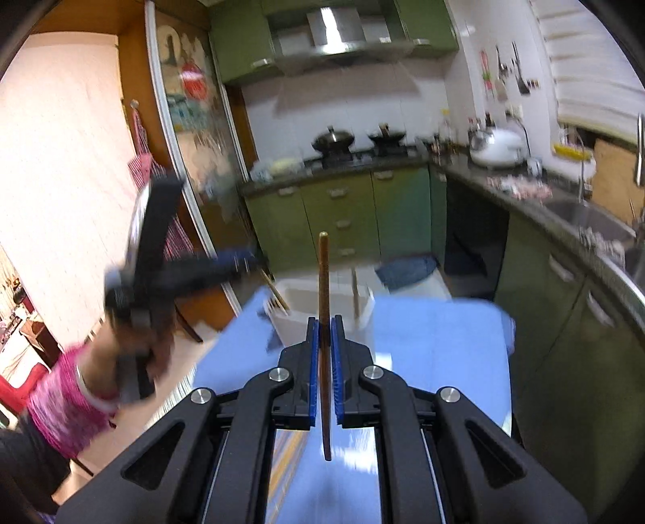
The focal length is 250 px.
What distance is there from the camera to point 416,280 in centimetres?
166.0

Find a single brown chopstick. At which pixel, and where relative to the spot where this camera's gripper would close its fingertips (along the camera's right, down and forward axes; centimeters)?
(323, 278), offset (0.1, -3.0, -0.9)

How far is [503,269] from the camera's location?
78.7 cm

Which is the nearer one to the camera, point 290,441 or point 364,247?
point 290,441

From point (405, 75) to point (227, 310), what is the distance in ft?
7.40

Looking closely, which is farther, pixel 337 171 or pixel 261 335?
pixel 337 171

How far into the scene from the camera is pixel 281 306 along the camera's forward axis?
1.097 ft

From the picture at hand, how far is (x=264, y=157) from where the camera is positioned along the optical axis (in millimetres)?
1978

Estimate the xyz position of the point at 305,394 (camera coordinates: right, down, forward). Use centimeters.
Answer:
(-0.5, 4.3, 7.6)

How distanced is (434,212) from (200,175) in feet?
4.87

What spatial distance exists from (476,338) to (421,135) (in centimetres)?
197.0

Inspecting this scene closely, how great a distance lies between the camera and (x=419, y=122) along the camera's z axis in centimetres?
173.4

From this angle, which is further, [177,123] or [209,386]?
[177,123]

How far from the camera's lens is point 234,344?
50.2 centimetres

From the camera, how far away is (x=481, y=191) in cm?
83.9

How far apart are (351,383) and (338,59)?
1963 mm

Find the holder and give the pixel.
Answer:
(304,326)

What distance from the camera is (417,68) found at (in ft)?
4.84

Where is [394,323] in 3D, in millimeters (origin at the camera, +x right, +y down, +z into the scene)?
(146, 113, 467)
